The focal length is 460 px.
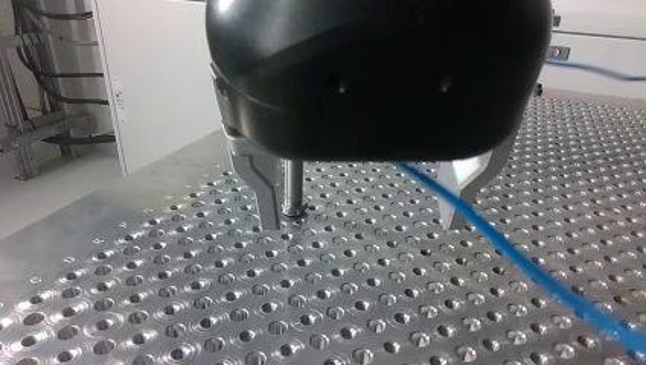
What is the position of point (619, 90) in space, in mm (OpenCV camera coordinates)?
(626, -230, 998)

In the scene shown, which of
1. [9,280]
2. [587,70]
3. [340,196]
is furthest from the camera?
[587,70]

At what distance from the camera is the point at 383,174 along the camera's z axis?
0.36 m

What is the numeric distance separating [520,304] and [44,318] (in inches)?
8.78

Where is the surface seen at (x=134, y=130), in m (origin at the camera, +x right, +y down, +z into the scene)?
(-0.668, -0.232, 1.604)

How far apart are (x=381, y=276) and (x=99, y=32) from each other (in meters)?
1.56

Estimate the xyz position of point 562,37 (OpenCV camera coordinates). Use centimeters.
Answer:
(51.2, -34.9, 101.4)

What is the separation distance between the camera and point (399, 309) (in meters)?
0.22

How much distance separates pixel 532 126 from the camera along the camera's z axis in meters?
0.49

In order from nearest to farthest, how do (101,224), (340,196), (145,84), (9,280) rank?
1. (9,280)
2. (101,224)
3. (340,196)
4. (145,84)

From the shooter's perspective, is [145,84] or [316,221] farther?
[145,84]

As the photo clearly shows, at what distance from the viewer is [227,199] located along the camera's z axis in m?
0.32

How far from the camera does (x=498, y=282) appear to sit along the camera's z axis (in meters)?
0.25

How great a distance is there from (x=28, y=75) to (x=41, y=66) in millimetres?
60

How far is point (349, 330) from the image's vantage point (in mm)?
210

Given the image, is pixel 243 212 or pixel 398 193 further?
pixel 398 193

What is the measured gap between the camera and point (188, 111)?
1.48 m

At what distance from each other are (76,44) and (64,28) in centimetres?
7.1

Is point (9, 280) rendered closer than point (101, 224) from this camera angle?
Yes

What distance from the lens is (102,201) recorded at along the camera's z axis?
0.30 meters

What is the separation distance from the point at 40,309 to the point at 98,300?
0.02 m

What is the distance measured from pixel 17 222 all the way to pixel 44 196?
0.599 feet

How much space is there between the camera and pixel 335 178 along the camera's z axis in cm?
35.2
